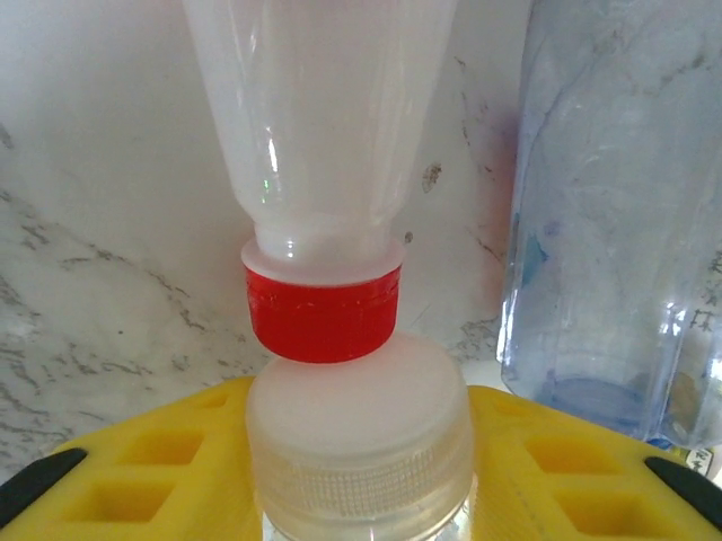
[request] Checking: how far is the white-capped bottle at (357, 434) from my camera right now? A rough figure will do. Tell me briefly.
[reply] The depth is 7 centimetres.
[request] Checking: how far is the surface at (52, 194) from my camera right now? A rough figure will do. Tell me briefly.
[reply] The depth is 8 centimetres.
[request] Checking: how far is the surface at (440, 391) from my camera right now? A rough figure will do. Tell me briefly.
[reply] The depth is 8 centimetres.
